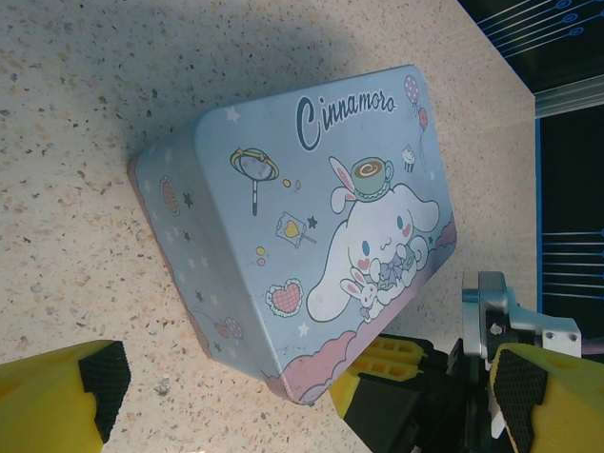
[request] What's the distance to the tin at [312, 216] from the camera position, in centimetres?
[reply] 16.4
[request] Distance of the spot at pixel [558, 344] from the lens, in centimetres?
[reply] 17.9
[request] How far is the spot at pixel [503, 373] from where the picture was taken, in centimetres?
[reply] 8.9
